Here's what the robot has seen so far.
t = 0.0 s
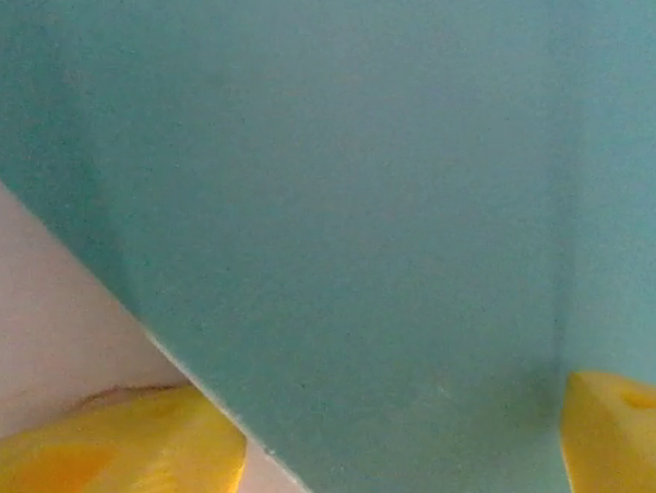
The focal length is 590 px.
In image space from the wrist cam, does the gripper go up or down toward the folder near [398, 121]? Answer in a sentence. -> As shown by the wrist cam, the gripper reaches the folder near [398, 121] in aim by moving up.
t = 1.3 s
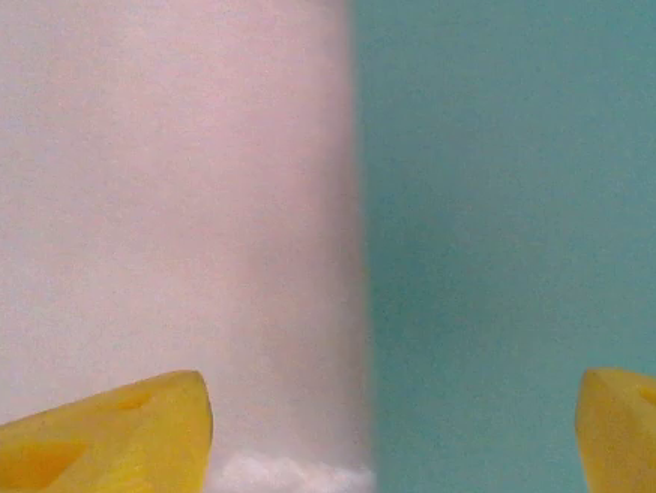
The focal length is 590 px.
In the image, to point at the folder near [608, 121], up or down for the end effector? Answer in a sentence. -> In this camera frame, the fingers aim at the folder near [608, 121] once they move up.
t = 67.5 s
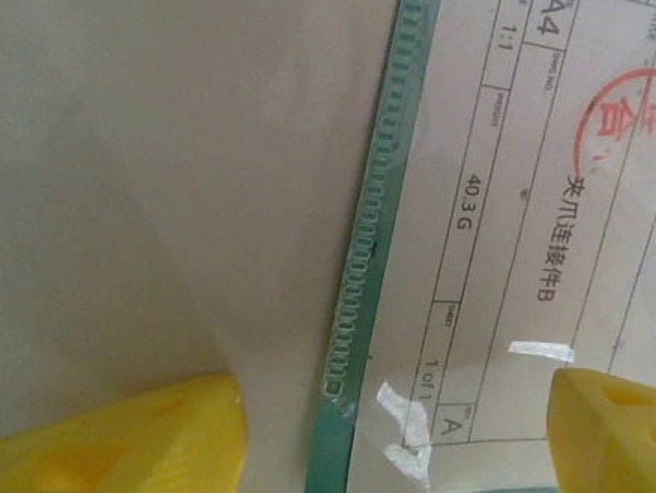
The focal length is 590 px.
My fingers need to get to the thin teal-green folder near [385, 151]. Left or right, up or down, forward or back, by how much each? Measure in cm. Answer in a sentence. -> To touch the thin teal-green folder near [385, 151], the robot must shift its gripper 0 cm to the left, 4 cm up and 1 cm forward.
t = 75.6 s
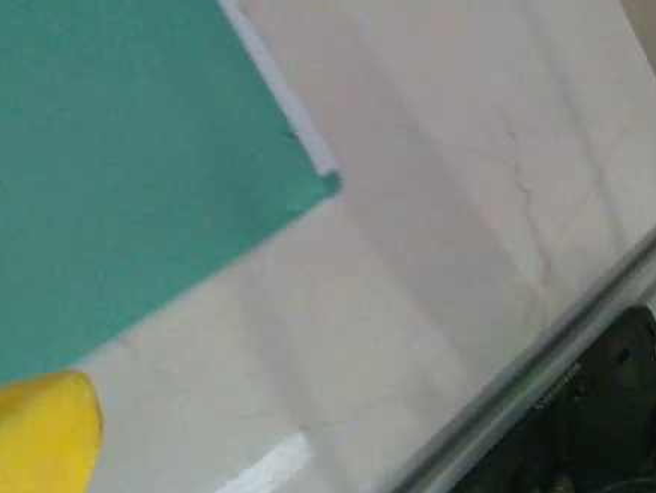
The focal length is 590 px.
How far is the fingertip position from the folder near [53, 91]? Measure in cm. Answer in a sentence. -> The gap between the jaw tips and the folder near [53, 91] is about 21 cm.
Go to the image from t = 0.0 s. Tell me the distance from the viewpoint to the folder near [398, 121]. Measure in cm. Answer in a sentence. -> The distance from the camera to the folder near [398, 121] is 9 cm.
